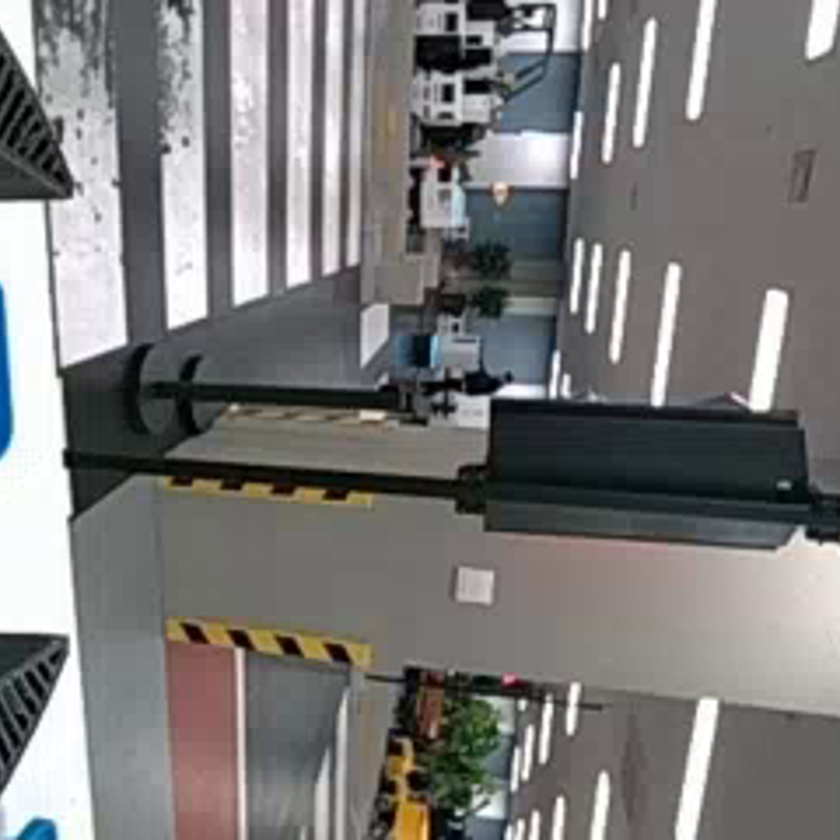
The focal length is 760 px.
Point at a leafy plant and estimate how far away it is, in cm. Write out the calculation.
Location: (463, 782)
Opposite edges: (427, 749), (489, 758)
Size in pixels = √((489 - 427)² + (758 - 749)²) = 63 px
Real size ≈ 92.9 cm
Distance = focal length · real size / size in pixels = 760 · 92.9 / 63 = 1120.7 cm
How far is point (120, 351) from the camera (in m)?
2.467
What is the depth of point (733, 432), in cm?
173.6
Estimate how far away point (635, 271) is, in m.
8.000
